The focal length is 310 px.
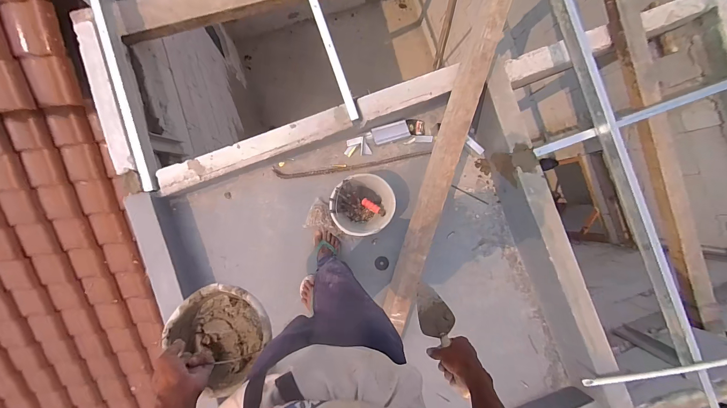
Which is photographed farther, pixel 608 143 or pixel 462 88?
pixel 608 143

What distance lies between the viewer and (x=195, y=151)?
1696 mm

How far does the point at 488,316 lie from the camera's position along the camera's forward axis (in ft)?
4.53

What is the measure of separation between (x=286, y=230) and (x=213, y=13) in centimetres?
98.6

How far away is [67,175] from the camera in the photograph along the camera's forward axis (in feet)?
6.88

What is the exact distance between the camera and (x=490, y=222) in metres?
1.39

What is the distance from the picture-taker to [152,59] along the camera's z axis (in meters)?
1.49

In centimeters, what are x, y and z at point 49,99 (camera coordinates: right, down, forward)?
(-169.6, -56.6, 168.1)

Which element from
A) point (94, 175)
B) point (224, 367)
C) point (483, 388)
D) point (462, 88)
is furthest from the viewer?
point (94, 175)

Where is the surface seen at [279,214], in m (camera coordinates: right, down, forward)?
(-0.356, 0.046, 1.312)

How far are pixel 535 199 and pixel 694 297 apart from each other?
1026 millimetres

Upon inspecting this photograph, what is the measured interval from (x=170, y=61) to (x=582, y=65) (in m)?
1.99

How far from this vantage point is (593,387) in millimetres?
1181

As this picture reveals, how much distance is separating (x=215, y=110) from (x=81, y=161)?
2.886 feet

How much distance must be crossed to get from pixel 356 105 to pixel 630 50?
142.1 centimetres

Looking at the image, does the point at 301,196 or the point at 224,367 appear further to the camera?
the point at 301,196

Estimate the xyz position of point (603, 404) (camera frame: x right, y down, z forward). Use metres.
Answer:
(0.897, 0.749, 1.160)

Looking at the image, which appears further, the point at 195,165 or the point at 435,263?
the point at 435,263

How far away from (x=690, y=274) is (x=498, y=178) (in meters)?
1.03

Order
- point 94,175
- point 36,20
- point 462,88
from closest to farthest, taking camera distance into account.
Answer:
point 462,88 < point 36,20 < point 94,175

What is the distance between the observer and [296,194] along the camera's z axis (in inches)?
51.71

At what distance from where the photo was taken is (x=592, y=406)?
119.3 cm

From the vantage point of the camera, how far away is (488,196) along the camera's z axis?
4.595 ft
